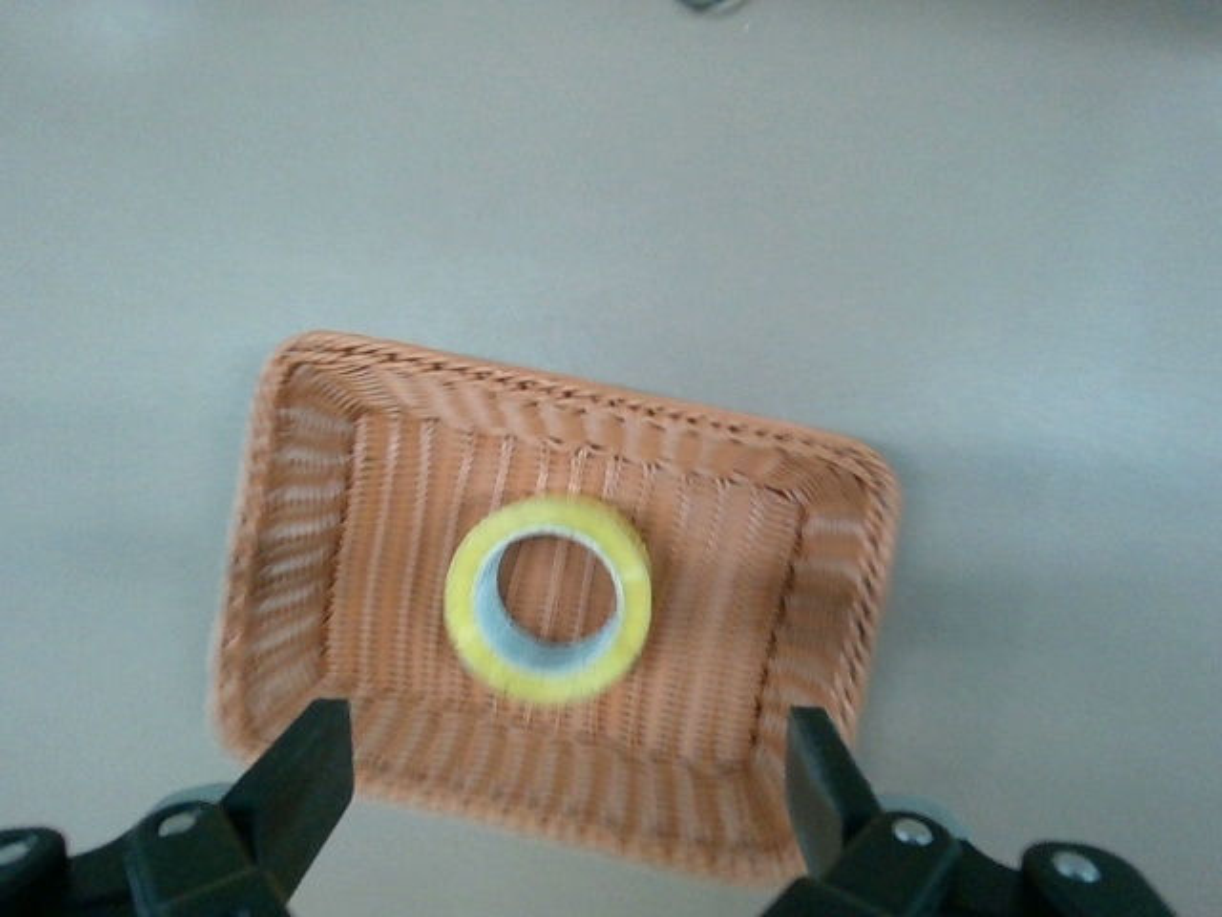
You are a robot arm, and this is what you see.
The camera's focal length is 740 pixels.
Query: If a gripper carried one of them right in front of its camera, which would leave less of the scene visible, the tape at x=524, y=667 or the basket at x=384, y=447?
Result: the basket
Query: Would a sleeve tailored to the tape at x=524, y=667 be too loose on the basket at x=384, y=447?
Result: no
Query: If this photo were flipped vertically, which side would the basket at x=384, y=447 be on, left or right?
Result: left
